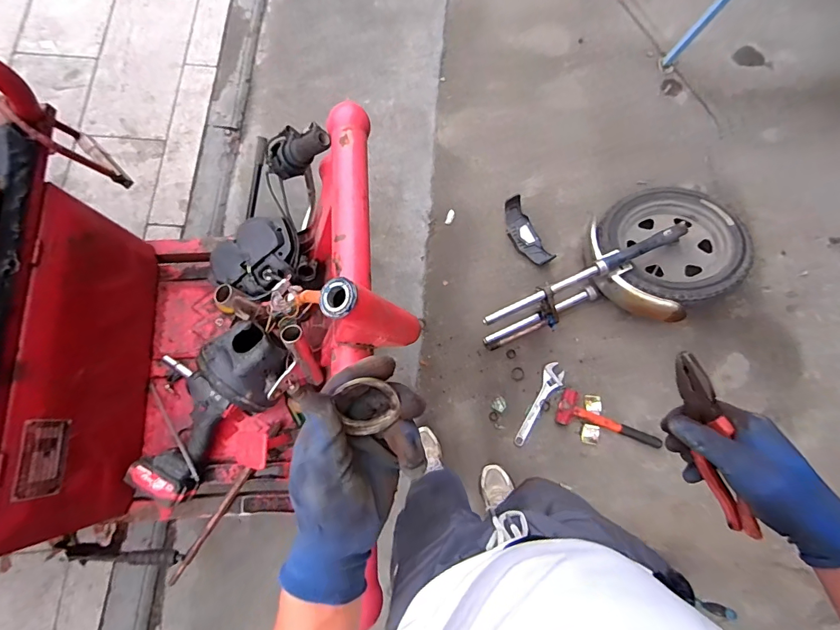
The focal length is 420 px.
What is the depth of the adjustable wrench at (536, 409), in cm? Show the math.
Edge pixels: (556, 361), (521, 446)
True span across the line of sight ≈ 28.7 cm
Apparent span = √((556 − 521)² + (446 − 361)²) = 92 px
Distance from the camera = focal length × true span / apparent span = 420 × 28.7 / 92 = 131.0 cm
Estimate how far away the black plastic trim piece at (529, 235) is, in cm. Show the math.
Edge pixels: (506, 200), (544, 265)
True span across the line of sight ≈ 25.7 cm
Apparent span = √((544 − 506)² + (265 − 200)²) = 75 px
Distance from the camera = focal length × true span / apparent span = 420 × 25.7 / 75 = 143.9 cm
